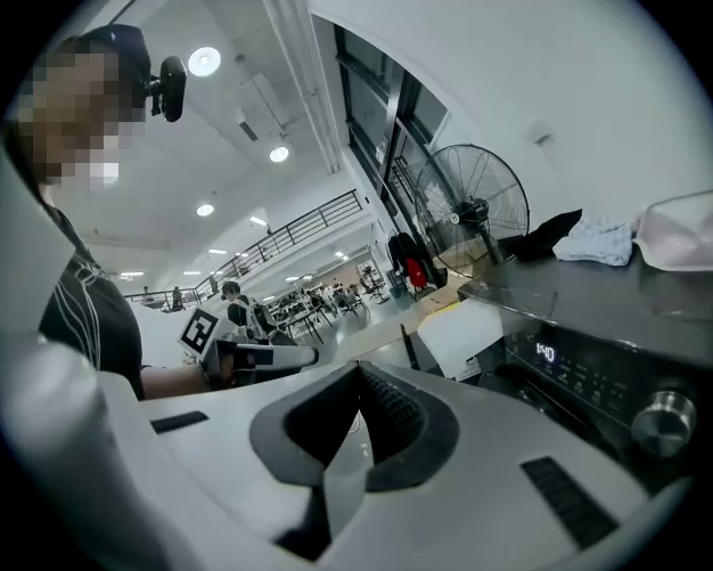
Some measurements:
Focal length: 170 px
Input: How far from the camera would you say the spot at pixel (378, 366) is?
Output: ~0.10 meters
Input: How far from the camera would you say the spot at pixel (285, 271) is?
Output: ~5.72 meters
Input: How far from the camera would you say the spot at pixel (410, 309) is?
Output: ~3.27 meters
Input: How far from the camera would you say the spot at pixel (321, 260) is?
Output: ~5.60 meters
Input: How far from the camera would you say the spot at pixel (393, 245) is?
Output: ~3.64 meters
